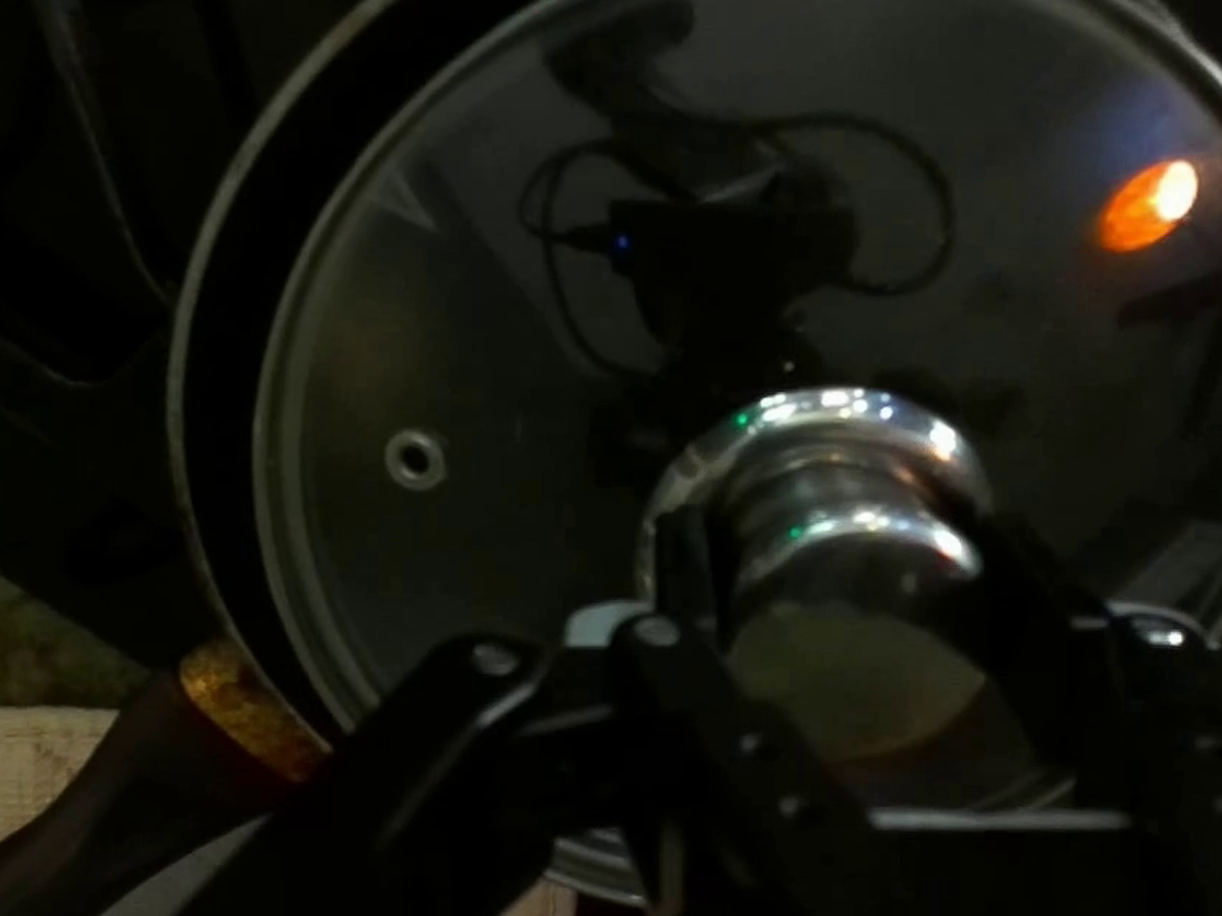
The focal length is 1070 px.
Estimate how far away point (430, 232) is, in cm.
17.2
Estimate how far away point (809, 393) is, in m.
0.18
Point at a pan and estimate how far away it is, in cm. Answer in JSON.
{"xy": [217, 380], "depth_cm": 17.9}
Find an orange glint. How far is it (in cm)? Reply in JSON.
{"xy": [1148, 207], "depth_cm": 17.7}
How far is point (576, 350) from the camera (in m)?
0.18
